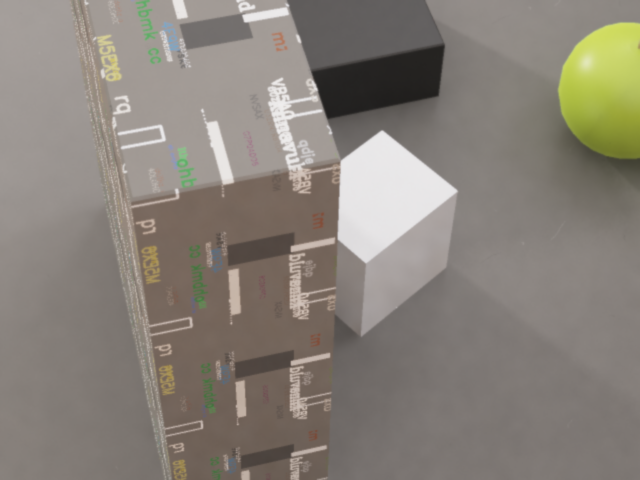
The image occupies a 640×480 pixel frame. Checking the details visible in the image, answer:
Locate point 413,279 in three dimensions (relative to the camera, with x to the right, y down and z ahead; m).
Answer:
(0.044, 0.019, 0.690)

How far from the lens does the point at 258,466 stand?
0.53 metres

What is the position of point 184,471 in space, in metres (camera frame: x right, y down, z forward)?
(-0.048, 0.081, 0.513)

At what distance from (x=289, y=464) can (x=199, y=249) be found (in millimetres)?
146

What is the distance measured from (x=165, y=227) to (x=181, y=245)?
1.0cm

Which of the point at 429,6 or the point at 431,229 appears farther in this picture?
the point at 429,6

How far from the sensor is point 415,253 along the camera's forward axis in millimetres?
672

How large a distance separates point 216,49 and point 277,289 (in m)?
0.07

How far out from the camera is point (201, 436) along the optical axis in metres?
0.50

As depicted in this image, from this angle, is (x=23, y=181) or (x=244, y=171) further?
(x=23, y=181)

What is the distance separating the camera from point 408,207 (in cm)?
65.6

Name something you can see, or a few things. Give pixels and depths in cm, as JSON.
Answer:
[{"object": "block", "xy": [388, 231], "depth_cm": 64.8}]

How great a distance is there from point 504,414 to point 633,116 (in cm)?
16.0

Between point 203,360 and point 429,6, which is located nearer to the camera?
point 203,360

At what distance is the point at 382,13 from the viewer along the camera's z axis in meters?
0.75

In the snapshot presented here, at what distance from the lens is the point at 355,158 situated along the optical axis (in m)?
0.67

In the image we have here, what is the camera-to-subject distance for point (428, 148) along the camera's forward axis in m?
0.76

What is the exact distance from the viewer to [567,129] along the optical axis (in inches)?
30.06
